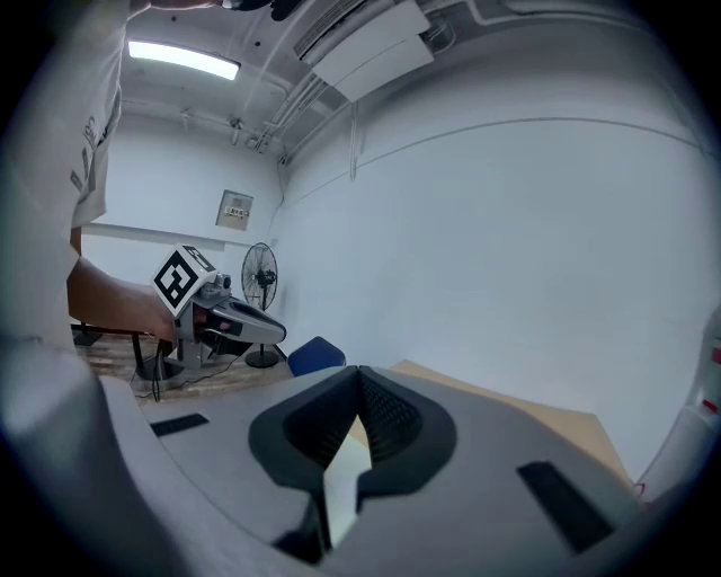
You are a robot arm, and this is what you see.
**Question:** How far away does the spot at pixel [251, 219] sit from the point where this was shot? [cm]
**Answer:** 226.4cm

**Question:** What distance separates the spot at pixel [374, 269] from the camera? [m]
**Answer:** 1.112m

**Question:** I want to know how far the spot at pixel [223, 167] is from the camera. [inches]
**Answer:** 71.4in

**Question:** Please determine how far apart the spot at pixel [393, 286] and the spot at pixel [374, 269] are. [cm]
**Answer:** 18.9cm

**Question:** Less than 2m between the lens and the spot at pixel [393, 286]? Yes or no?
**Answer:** yes

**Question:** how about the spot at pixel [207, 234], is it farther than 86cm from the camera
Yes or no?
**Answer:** yes

